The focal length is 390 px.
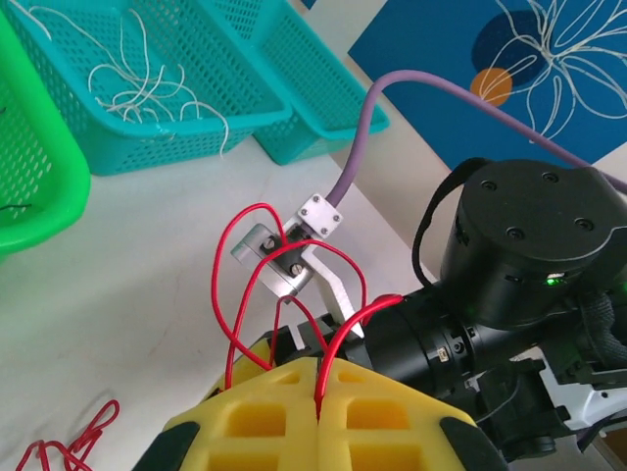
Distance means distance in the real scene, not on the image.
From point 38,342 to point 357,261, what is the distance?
39.6 cm

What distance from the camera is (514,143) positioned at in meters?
0.616

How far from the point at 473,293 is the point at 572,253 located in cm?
4.4

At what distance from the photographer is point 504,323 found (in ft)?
0.580

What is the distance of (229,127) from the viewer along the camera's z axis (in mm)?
383

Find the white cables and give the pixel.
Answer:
[138,88]

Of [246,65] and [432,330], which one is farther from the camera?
[246,65]

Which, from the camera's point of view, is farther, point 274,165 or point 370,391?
point 274,165

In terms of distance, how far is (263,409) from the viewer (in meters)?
0.072

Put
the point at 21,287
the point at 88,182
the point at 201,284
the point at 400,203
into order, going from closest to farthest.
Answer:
the point at 88,182 < the point at 21,287 < the point at 201,284 < the point at 400,203

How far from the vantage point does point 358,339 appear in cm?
17.8

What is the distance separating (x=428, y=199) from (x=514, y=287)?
1.909 feet

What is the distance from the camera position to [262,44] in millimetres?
761

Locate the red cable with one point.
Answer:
(249, 285)

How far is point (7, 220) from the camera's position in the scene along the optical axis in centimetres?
29.0

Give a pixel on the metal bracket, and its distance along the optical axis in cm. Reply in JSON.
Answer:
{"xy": [285, 257], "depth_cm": 19.2}

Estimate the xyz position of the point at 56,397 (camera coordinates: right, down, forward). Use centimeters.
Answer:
(-17.7, 11.2, 26.2)

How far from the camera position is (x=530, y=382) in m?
0.384

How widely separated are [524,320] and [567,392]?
0.261 metres

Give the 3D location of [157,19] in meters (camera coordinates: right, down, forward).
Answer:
(-0.221, -0.303, 0.537)
